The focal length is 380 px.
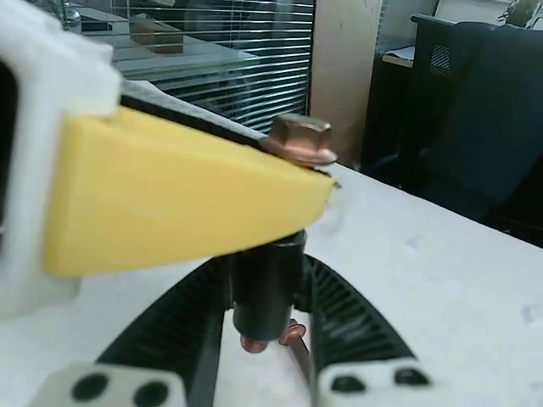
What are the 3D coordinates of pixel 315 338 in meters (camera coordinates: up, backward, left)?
(-0.033, -0.090, -0.011)

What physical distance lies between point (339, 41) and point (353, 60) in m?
0.075

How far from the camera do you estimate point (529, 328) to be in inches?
11.48

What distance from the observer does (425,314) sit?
0.292 meters

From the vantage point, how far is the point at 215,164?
0.071 meters

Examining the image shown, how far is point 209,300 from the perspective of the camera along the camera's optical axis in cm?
10.5

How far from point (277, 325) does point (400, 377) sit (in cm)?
5.4

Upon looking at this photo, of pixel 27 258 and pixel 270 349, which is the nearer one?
pixel 27 258

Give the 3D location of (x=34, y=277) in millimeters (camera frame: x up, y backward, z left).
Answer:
(-13, -62, 37)

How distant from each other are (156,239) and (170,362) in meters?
0.032

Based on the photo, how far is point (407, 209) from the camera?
0.425 meters

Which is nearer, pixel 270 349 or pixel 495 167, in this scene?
pixel 270 349

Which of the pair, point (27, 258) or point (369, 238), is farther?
point (369, 238)

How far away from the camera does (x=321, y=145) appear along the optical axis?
9.9 centimetres

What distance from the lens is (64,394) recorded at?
71 mm

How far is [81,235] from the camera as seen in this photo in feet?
0.198

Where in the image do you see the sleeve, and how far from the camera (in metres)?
(267, 284), 0.118 metres

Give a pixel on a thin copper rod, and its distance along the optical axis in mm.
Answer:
[296,348], 240 mm

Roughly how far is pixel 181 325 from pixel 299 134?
0.056 meters
